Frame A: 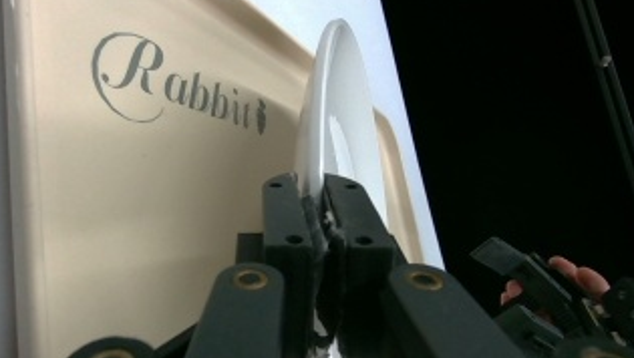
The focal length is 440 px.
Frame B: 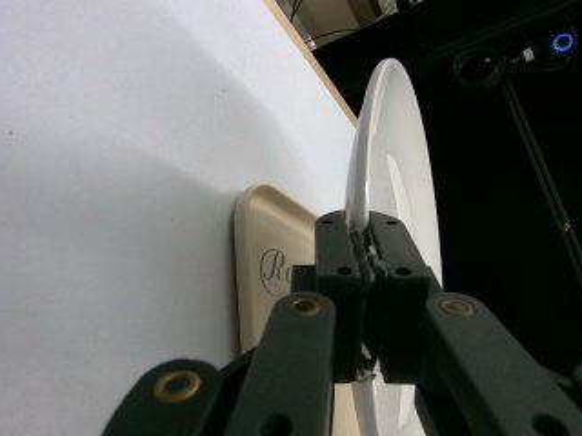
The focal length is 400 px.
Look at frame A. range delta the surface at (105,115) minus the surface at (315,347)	2.8 cm
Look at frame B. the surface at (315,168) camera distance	38.4 cm
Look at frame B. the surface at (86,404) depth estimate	12.5 cm
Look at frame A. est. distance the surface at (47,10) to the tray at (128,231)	6.2 cm
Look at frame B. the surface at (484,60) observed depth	113.3 cm
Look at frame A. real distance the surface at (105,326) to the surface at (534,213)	107.5 cm
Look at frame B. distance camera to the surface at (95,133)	15.8 cm
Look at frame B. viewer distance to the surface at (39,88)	14.3 cm
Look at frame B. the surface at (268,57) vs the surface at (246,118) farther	the surface at (268,57)
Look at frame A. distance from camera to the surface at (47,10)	10.6 cm
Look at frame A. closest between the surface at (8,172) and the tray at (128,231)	the surface at (8,172)
